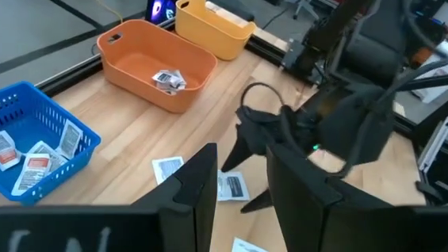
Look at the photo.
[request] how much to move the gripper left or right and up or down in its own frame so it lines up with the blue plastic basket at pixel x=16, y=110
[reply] Left 30.4 cm; down 6.8 cm.
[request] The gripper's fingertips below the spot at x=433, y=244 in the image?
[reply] No.
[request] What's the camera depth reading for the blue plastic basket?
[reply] 36.5 cm.
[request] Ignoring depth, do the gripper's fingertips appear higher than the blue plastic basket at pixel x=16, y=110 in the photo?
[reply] No.
